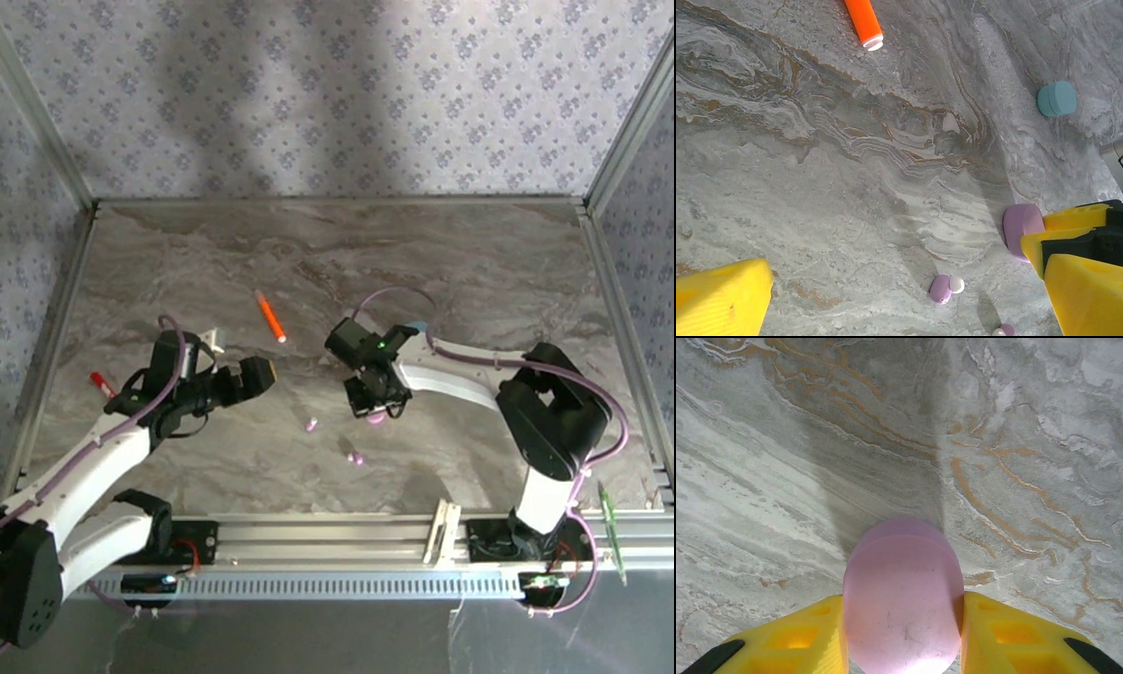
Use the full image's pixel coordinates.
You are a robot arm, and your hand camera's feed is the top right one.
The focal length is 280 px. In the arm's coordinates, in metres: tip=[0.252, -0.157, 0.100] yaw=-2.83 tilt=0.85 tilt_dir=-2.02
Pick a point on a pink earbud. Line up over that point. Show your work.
Pink earbud: at (941, 288)
Where the gripper would land: (815, 243)
Offset right in the image ≈ 0.094 m
Offset up in the image ≈ -0.041 m
Image right, in the arm's axes = (cos(yaw), sin(yaw)) = (cos(-2.83), sin(-2.83)) = (-0.952, -0.307)
Image up, in the arm's axes = (-sin(yaw), cos(yaw)) = (0.307, -0.952)
Move = offset right × image right + offset up × image up = 0.094 × (-0.952, -0.307) + (-0.041) × (0.307, -0.952) = (-0.102, 0.010) m
New position = tip + move = (0.252, -0.157) + (-0.102, 0.010) = (0.150, -0.147) m
Length of the move = √((-0.102)² + 0.010²) = 0.102 m
Lined up to begin with (within 0.02 m)? 0.102 ≥ 0.02, so no
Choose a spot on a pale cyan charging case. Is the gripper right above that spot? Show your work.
Pale cyan charging case: at (1057, 98)
Where the gripper would land: (815, 243)
Offset right in the image ≈ 0.272 m
Offset up in the image ≈ 0.146 m
Image right, in the arm's axes = (cos(yaw), sin(yaw)) = (cos(-2.83), sin(-2.83)) = (-0.952, -0.307)
Image up, in the arm's axes = (-sin(yaw), cos(yaw)) = (0.307, -0.952)
Move = offset right × image right + offset up × image up = 0.272 × (-0.952, -0.307) + 0.146 × (0.307, -0.952) = (-0.214, -0.222) m
New position = tip + move = (0.252, -0.157) + (-0.214, -0.222) = (0.038, -0.379) m
Length of the move = √((-0.214)² + (-0.222)²) = 0.308 m
Lined up (within 0.02 m)? 0.308 ≥ 0.02, so no
